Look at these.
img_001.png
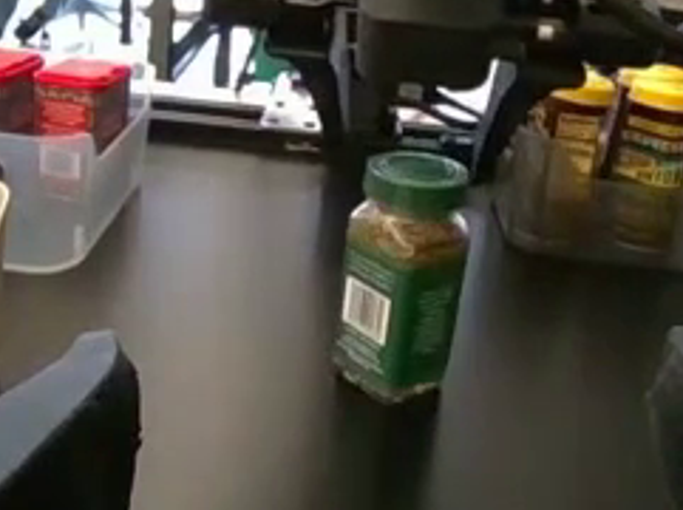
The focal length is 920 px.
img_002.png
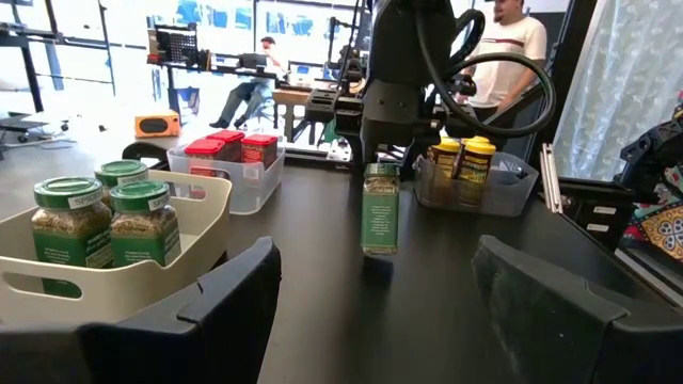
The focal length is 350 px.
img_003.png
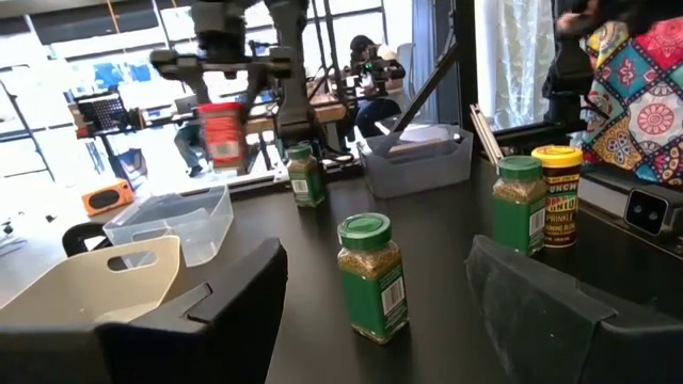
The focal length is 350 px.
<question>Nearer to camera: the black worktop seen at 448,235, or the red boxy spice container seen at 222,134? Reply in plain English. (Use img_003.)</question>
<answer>Between the red boxy spice container seen at 222,134 and the black worktop seen at 448,235, the nearer to the camera turns out to be the red boxy spice container.</answer>
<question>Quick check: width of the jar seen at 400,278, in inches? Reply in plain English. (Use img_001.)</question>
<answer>In reality, the jar seen at 400,278 is 2.1 inches wide.</answer>
